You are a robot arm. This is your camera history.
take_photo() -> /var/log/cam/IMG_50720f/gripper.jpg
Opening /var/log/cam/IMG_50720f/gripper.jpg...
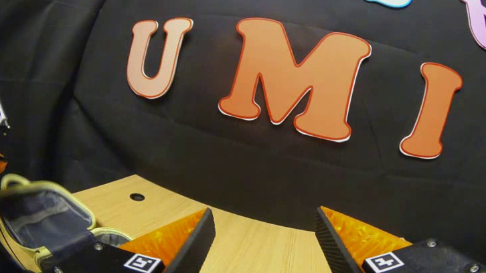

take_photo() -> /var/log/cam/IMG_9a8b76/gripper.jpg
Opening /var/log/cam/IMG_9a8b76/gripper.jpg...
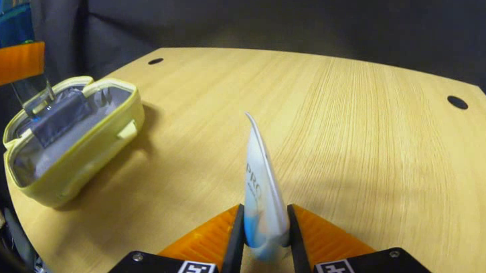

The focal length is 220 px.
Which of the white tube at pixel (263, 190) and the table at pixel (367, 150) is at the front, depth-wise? white tube
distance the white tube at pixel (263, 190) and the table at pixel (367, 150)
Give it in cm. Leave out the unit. 20.2
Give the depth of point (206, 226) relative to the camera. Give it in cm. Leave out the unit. 12.0
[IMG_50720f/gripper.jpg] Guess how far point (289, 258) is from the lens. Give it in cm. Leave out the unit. 49.7
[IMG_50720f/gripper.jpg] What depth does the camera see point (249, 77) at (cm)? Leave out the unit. 54.7
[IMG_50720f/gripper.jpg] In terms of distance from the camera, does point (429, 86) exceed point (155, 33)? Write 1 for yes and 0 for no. 0
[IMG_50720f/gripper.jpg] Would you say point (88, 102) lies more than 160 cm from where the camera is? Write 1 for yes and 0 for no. 0
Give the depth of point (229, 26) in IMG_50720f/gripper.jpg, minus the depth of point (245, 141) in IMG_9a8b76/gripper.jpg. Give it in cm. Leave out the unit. 24.1
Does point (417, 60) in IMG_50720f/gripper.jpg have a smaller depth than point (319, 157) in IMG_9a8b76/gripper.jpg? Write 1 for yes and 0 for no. 0
